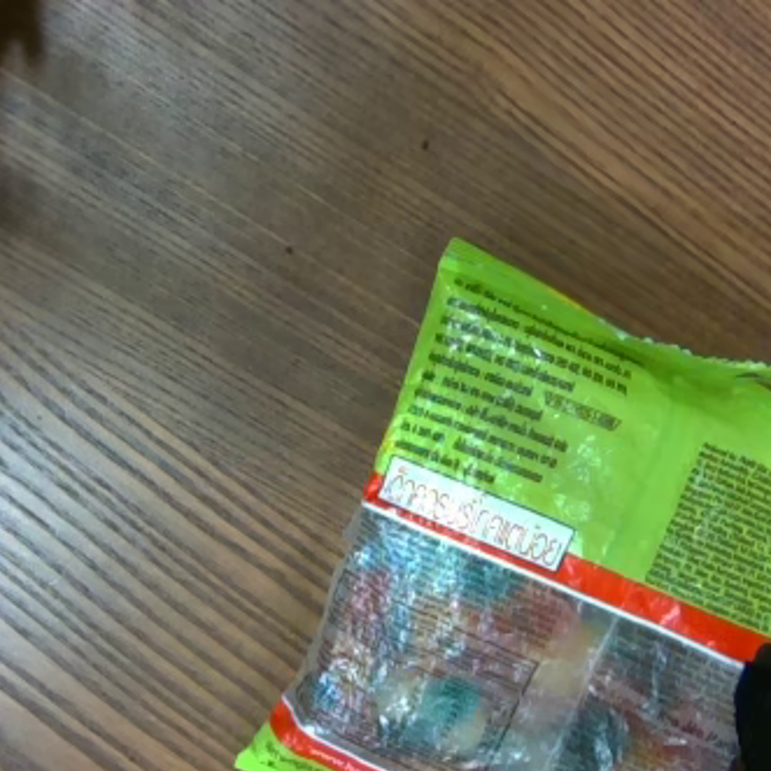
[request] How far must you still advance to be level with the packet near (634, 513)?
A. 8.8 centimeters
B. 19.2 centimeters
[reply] A
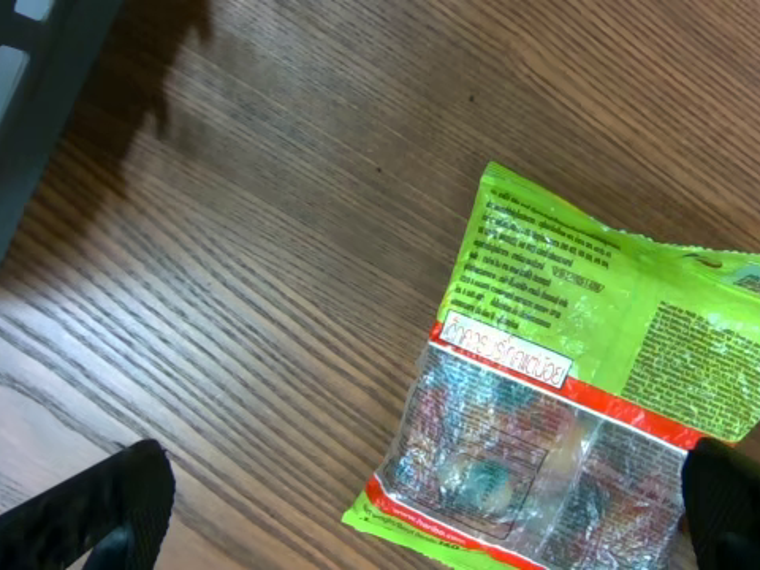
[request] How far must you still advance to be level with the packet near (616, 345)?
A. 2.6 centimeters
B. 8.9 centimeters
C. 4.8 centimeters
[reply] B
